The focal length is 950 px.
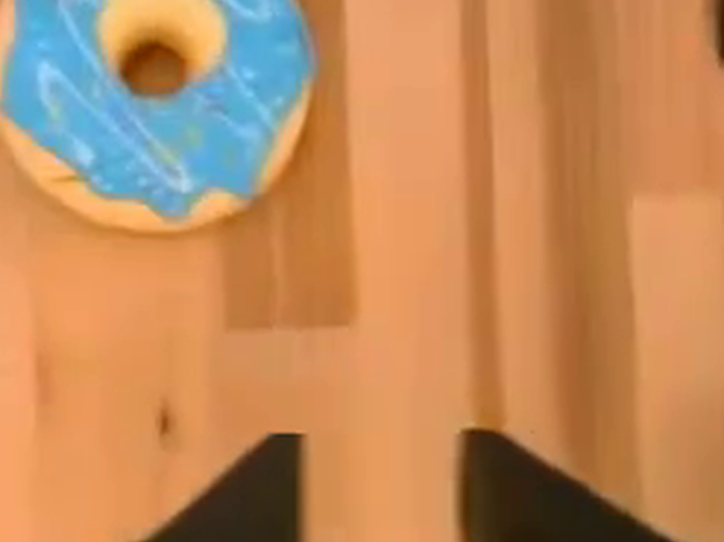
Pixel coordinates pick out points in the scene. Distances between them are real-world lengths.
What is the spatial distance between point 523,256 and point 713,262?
64 mm

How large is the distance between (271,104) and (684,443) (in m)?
0.165

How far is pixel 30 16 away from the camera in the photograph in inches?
9.17

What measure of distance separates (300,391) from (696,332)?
127mm

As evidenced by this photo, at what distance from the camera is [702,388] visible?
0.990 ft

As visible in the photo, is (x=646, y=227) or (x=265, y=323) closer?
(x=265, y=323)

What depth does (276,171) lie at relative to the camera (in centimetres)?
25.2

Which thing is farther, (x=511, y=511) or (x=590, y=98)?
(x=590, y=98)

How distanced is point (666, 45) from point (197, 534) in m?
0.274

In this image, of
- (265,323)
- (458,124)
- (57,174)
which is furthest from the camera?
(458,124)

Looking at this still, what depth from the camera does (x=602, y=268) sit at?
0.974 feet

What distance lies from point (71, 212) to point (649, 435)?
0.185 metres

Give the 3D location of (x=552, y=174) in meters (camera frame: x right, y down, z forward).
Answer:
(0.058, -0.029, 0.296)

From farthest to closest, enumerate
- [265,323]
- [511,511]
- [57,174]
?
[265,323] → [57,174] → [511,511]

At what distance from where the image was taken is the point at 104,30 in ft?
0.782

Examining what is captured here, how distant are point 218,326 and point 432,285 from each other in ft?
0.211

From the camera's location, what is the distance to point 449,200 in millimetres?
287

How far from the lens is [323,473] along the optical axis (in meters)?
0.269

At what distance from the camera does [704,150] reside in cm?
30.9

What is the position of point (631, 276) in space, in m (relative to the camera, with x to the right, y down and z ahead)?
(0.083, 0.002, 0.299)

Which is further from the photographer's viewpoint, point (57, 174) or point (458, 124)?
point (458, 124)

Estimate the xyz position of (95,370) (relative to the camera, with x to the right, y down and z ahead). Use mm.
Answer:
(-73, 27, 256)

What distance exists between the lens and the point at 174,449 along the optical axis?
0.259 m
